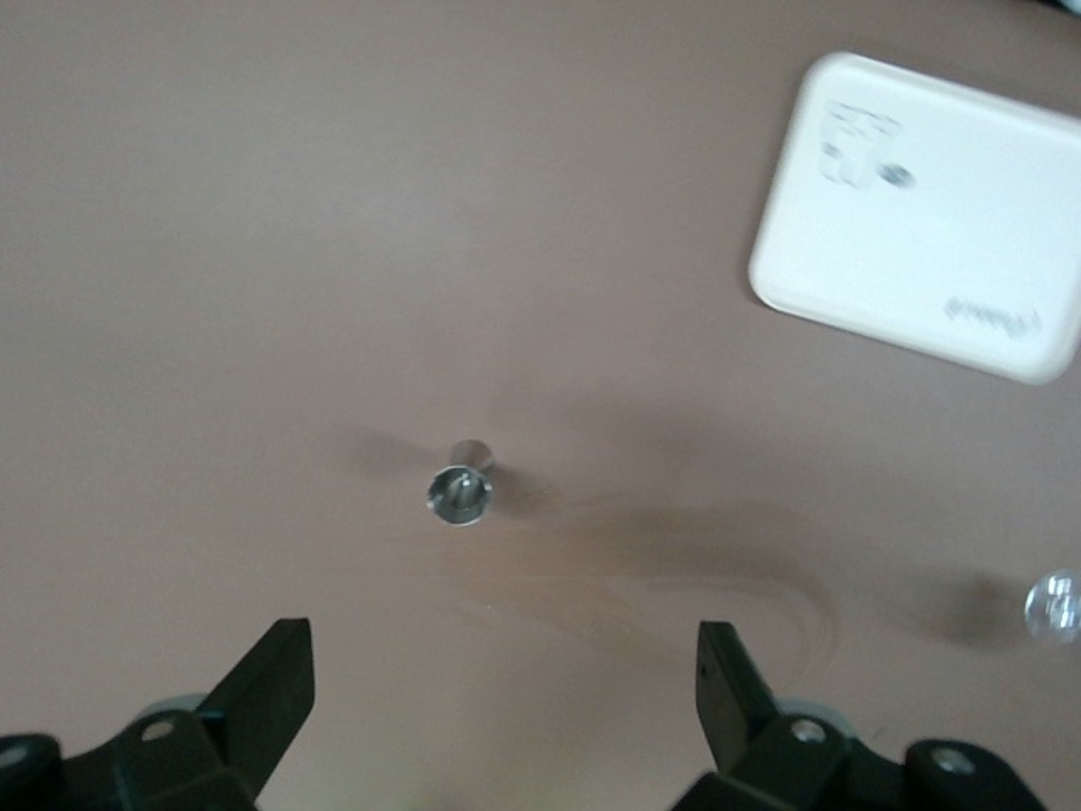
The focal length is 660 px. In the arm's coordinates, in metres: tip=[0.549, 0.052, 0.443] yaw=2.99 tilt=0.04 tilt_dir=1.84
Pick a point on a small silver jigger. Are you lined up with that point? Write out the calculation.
Small silver jigger: pixel (460, 494)
Spot straight below the gripper: (526, 419)
Error right in the picture ≈ -0.052 m
Error up in the picture ≈ -0.043 m
Picture right, in the arm's axes = (cos(yaw), sin(yaw)) = (cos(2.99), sin(2.99)) = (-0.989, 0.151)
Picture up, in the arm's axes = (-sin(yaw), cos(yaw)) = (-0.151, -0.989)
Move = error right * picture right + error up * picture up = -0.052 * (-0.989, 0.151) + (-0.043) * (-0.151, -0.989) = (0.058, 0.035) m
Goal = tip + move = (0.549, 0.052) + (0.058, 0.035) = (0.607, 0.087) m
Length of the move = sqrt(0.058^2 + 0.035^2) = 0.068 m
Lined up (within 0.02 m)? 0.068 >= 0.02, so no
